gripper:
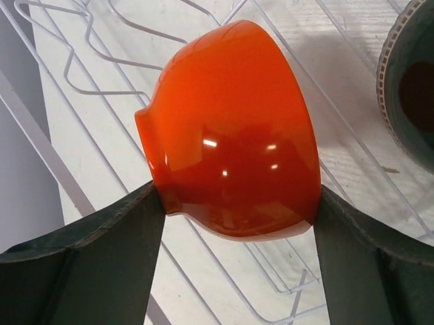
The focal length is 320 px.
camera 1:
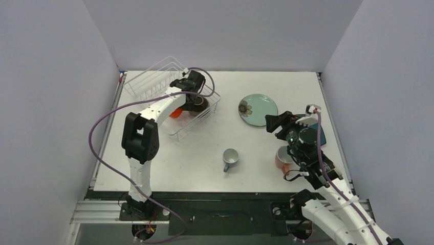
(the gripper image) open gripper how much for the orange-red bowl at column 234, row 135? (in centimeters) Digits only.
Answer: 6
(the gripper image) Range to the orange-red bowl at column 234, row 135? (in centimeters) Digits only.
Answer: 11
